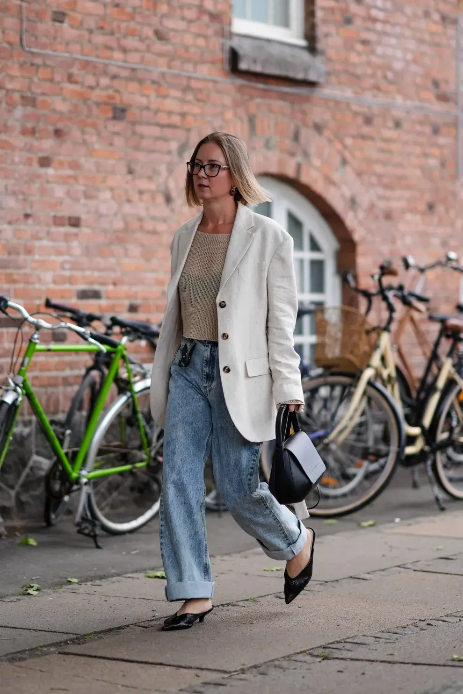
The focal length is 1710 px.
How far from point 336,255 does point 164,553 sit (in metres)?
7.70

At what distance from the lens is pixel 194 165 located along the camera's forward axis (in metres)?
7.12

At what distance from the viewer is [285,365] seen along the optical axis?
6.92 metres

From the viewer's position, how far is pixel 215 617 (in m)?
7.19

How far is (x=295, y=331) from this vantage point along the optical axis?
550 inches

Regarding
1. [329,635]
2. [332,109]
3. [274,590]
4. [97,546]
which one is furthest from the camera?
[332,109]

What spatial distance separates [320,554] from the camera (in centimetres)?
932

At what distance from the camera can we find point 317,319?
447 inches

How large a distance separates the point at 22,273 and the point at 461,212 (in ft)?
18.5

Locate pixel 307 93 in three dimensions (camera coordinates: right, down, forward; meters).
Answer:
(0.61, -2.03, 13.68)

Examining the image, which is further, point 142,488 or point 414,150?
point 414,150

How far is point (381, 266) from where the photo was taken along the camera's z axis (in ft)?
38.6

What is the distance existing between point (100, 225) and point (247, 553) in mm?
3108

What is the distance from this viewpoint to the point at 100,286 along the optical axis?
11.7 m

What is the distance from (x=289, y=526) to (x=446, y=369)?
5089 millimetres

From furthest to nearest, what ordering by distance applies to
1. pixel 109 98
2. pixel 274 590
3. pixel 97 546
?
1. pixel 109 98
2. pixel 97 546
3. pixel 274 590

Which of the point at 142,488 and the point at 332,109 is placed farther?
the point at 332,109

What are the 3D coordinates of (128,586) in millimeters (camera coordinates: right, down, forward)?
(-494, 1149, 8198)

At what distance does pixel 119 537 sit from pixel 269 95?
444cm

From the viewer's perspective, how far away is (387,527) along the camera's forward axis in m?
10.6

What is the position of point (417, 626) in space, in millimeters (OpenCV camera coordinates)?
(745, 1120, 6859)

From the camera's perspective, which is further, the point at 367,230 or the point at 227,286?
the point at 367,230

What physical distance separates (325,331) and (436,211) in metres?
4.14
